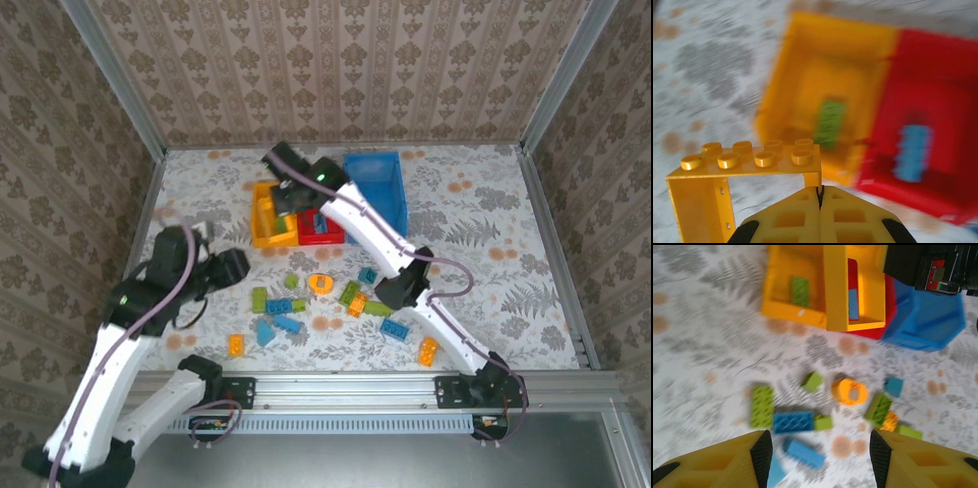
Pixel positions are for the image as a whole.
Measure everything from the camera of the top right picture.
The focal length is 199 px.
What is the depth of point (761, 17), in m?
0.323
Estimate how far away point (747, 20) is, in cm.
32.8
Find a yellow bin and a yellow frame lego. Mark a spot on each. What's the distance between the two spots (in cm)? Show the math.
Yellow bin: pixel (830, 30), depth: about 22.3 cm
Yellow frame lego: pixel (749, 162), depth: about 9.1 cm
Gap in the image plane: about 13.1 cm
Depth gap = 22.3 - 9.1 = 13.2 cm
Straight-line distance = sqrt(gap in the image plane^2 + depth gap^2) = sqrt(13.1^2 + 13.2^2) = 18.6 cm
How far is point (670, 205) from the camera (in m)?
0.315
